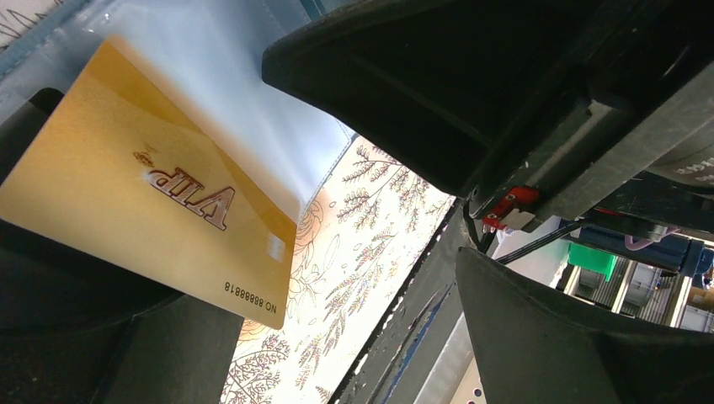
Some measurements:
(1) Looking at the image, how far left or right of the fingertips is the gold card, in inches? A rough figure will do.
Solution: 2 inches to the left.
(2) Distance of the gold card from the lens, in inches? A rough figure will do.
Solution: 3 inches.
